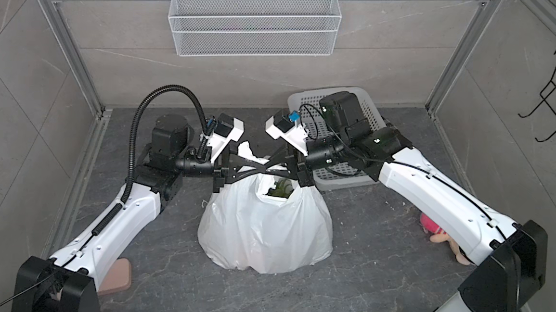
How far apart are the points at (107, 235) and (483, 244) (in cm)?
49.8
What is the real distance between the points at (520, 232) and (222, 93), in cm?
92.4
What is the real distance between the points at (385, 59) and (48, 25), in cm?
100.5
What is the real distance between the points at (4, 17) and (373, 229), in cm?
105.1
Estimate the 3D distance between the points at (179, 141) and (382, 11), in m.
0.721
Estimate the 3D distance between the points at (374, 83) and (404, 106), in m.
0.175
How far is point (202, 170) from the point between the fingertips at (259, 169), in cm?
11.7
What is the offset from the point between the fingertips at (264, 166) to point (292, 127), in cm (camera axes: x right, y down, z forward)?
4.7, -7.6, -7.6
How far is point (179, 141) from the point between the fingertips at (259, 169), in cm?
17.4
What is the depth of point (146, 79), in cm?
116.7
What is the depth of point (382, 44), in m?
1.084
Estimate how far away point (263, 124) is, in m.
0.646
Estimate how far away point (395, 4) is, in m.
0.981
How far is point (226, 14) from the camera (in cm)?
99.9
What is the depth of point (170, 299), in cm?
83.3
